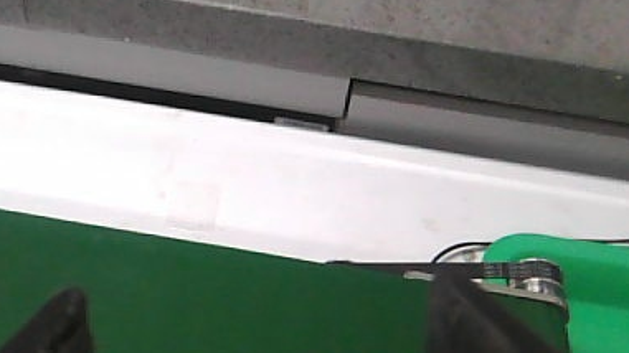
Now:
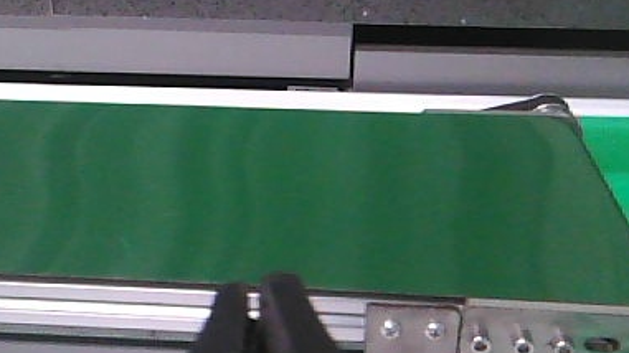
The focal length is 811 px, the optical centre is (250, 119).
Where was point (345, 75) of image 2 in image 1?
[339, 113]
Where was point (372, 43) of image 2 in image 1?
[371, 83]
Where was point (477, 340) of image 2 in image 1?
out of view
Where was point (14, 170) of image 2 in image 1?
out of view
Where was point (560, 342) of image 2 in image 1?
out of view
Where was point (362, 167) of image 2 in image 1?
out of view
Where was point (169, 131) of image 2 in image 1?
[131, 280]
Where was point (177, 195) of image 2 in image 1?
out of view
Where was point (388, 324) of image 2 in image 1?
out of view
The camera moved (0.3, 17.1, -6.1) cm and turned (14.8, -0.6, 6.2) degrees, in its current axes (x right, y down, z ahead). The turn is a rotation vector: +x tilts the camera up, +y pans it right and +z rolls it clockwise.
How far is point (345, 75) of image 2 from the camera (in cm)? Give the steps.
Match in image 1: (339, 113)
Lens distortion: small
Without the rotation = (339, 113) rotated by (-14.8, 0.6, -6.2) degrees = (361, 316)
Disparity in y = 316 − 75 = 241 px
Pixels from centre = 316 − 119 = 197 px
Depth = (focal length × move down − pixels from centre × move ahead) / disparity = (811 × 17.1 − 197 × (-6.1)) / 241 = (13868.1 − (-1201.7)) / 241 = 15069.8 / 241 = 62.5 cm
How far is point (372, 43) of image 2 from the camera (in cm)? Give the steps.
Match in image 1: (371, 83)
Lens distortion: small
Without the rotation = (371, 83) rotated by (-14.8, 0.6, -6.2) degrees = (389, 281)
Disparity in y = 281 − 43 = 238 px
Pixels from centre = 281 − 119 = 162 px
Depth = (focal length × move down − pixels from centre × move ahead) / disparity = (811 × 17.1 − 162 × (-6.1)) / 238 = (13868.1 − (-988.2)) / 238 = 14856.3 / 238 = 62.4 cm
